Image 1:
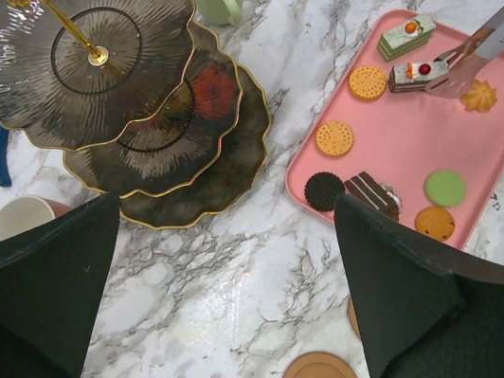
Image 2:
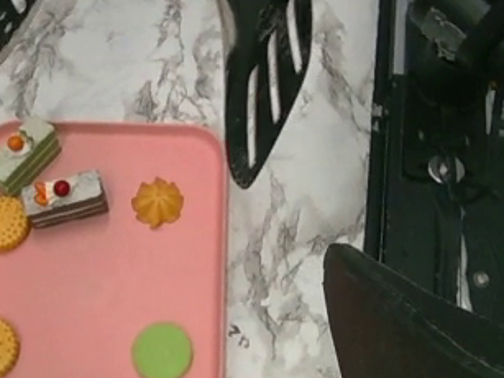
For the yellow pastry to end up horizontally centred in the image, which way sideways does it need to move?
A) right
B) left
A
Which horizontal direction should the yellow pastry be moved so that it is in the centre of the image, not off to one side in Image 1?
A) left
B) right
A
